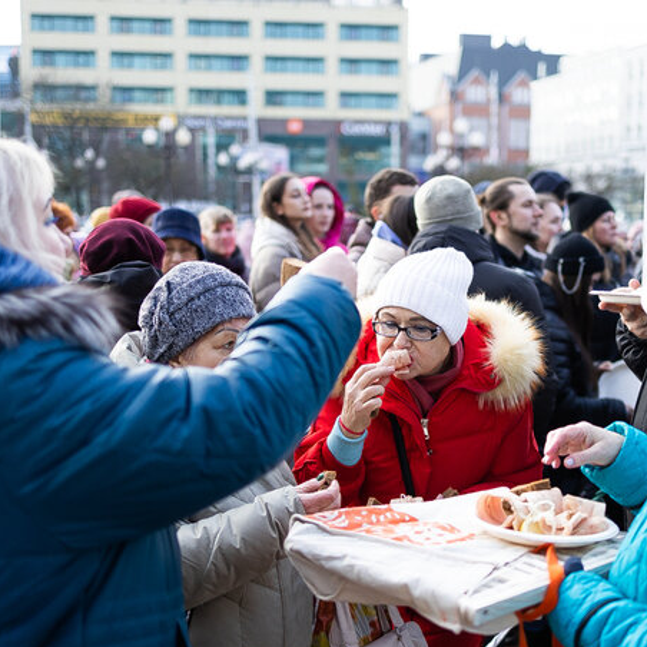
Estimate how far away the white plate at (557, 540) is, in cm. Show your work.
Opposite edges: (482, 532), (620, 532)
Physical size ≈ 28.7 cm
Size in pixels = 620 - 482 = 138 px
Focal length ≈ 900 px
Depth = focal length · physical size / size in pixels = 900 · 28.7 / 138 = 187.2 cm
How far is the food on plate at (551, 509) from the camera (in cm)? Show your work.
Opposite edges: (477, 507), (605, 515)
Physical size ≈ 29.0 cm
Size in pixels = √((605 - 477)² + (515 - 507)²) = 128 px
Depth = focal length · physical size / size in pixels = 900 · 29.0 / 128 = 203.9 cm
